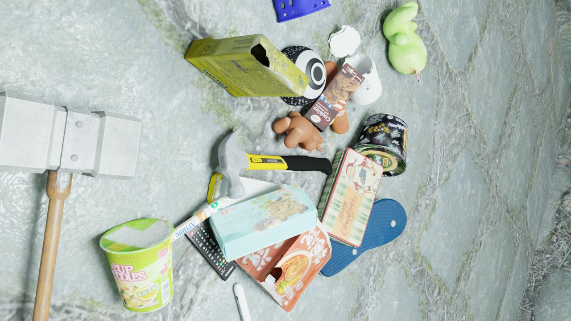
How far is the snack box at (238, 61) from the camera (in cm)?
63.5
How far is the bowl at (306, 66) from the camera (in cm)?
81.6
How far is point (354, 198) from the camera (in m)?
0.904
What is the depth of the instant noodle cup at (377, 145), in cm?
99.1
